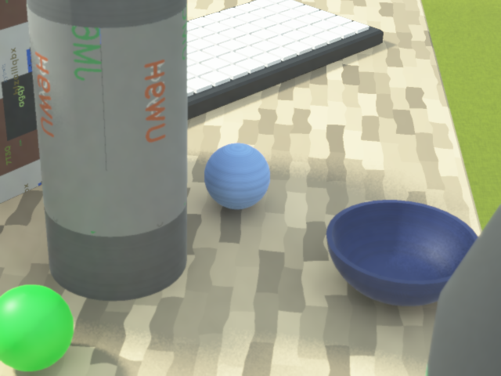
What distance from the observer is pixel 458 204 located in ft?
1.944

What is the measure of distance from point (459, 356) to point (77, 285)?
0.924 ft

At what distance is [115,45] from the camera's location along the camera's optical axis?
424mm

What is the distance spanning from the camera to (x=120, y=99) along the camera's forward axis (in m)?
0.437

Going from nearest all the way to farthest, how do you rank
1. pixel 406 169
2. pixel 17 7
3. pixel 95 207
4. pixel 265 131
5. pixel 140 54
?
pixel 140 54
pixel 95 207
pixel 17 7
pixel 406 169
pixel 265 131

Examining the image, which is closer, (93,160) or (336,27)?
(93,160)

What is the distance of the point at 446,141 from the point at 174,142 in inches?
10.58

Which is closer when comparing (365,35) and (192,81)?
(192,81)

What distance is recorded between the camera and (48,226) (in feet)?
1.619

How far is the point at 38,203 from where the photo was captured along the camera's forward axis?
576 millimetres

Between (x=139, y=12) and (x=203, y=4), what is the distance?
498mm

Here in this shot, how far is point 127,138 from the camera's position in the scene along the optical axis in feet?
1.470

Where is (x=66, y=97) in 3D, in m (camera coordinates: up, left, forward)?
(0.042, 0.086, 0.439)

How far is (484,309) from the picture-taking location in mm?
246

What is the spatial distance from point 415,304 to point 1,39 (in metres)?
0.271

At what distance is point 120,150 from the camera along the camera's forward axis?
45.0 centimetres

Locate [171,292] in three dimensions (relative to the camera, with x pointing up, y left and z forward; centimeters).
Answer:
(-5.6, 4.2, 50.1)
